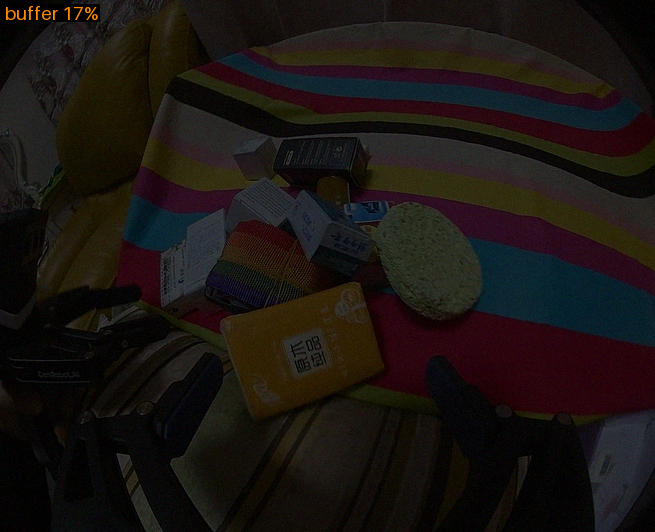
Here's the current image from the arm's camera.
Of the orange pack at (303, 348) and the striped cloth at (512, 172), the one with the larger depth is the striped cloth.
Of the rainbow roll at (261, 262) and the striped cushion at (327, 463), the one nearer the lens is the striped cushion.
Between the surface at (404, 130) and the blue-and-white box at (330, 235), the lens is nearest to the blue-and-white box at (330, 235).
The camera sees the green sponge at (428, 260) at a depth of five inches.
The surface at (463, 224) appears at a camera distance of seven inches.
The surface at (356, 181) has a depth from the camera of eight inches.
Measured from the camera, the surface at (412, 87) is thirteen inches away.
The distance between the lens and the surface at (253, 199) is seven inches.
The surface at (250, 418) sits five inches from the camera.
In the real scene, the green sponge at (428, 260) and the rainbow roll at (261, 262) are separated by four inches, point to point.
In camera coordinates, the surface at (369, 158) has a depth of ten inches.
